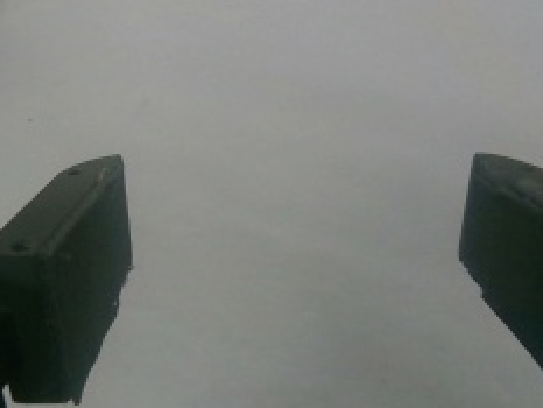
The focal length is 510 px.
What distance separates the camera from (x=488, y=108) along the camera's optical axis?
17.6cm

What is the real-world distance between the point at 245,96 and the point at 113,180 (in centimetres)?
9.8

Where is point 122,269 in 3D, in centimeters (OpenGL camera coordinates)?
(-2.9, -1.3, -10.0)

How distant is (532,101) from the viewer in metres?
0.177

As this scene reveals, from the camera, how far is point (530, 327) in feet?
0.277

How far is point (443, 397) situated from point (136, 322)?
0.280ft

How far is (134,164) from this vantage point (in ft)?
0.561

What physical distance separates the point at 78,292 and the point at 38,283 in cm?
1.0

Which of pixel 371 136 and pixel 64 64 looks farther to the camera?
pixel 64 64

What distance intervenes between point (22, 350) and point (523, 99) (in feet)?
0.566

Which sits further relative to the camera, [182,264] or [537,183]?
[182,264]

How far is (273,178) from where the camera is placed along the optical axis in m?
0.166

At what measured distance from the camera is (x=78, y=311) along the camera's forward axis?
0.258ft

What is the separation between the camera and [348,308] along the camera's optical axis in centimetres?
14.5

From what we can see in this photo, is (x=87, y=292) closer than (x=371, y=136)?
Yes

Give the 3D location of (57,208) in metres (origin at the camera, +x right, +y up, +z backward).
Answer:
(-0.034, -0.001, -0.081)

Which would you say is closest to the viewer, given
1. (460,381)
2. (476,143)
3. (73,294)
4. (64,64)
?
(73,294)

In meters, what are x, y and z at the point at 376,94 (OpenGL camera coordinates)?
(0.037, 0.039, -0.181)

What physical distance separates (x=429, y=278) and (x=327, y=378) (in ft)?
0.136

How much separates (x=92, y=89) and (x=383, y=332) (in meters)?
0.134

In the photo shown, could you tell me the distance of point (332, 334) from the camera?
14.1cm

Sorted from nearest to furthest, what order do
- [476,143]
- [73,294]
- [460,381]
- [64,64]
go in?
[73,294] → [460,381] → [476,143] → [64,64]

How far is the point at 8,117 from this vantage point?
18.3cm
